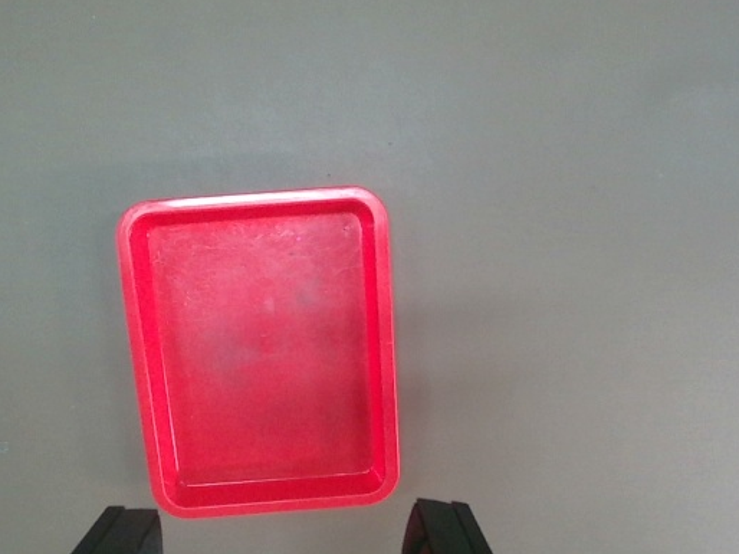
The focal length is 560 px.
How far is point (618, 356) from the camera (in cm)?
60.2
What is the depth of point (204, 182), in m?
0.556
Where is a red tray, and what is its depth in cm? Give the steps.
Pixel: (259, 294)
Opposite edges: (249, 195), (272, 511)
Apparent size = √((272 − 249)² + (511 − 195)²) = 317 px
True size ≈ 33.0 cm
Depth = focal length × true size ÷ apparent size = 560 × 33.0 ÷ 317 = 58.3 cm
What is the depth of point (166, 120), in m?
0.544
